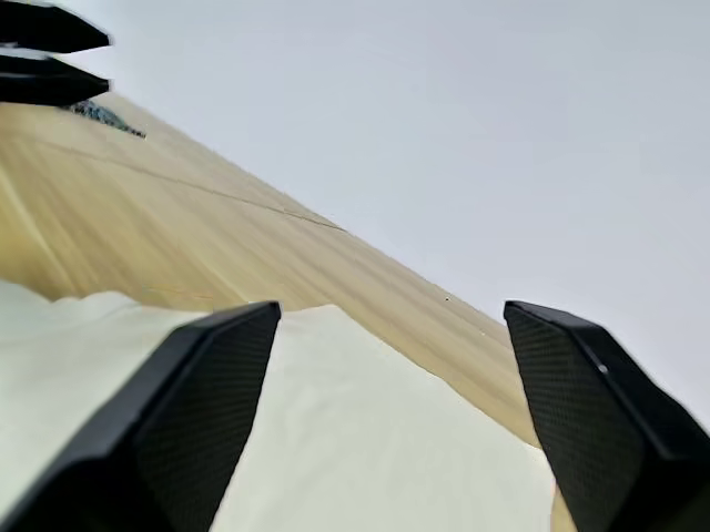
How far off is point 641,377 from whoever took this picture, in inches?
2.3
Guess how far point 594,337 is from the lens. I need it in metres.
0.065
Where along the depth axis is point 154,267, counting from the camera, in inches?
12.4
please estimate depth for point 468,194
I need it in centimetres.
58.5
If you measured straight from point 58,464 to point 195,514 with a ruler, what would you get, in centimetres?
2.8
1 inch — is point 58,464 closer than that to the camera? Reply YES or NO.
NO
